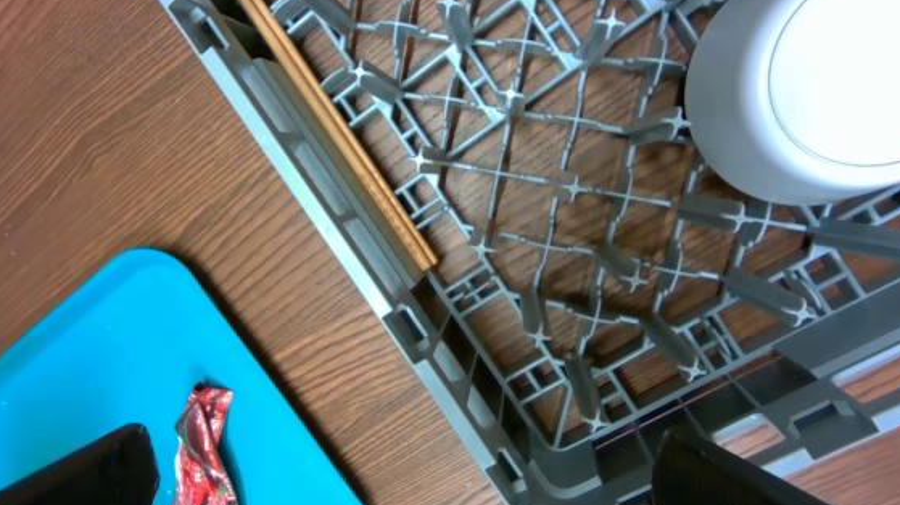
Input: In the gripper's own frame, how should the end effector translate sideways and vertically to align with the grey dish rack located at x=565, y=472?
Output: 9.9 cm right, 17.8 cm down
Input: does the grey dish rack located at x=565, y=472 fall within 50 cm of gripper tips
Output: yes
